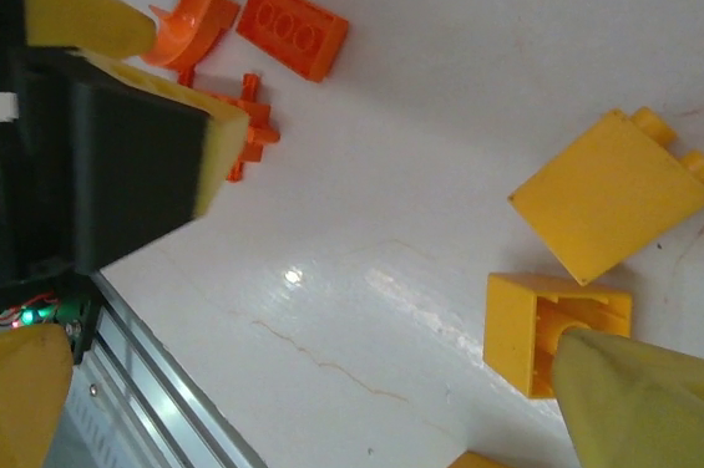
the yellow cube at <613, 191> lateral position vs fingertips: right: 7.9 cm
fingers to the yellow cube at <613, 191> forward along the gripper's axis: 4.4 cm
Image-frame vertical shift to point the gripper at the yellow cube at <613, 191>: up
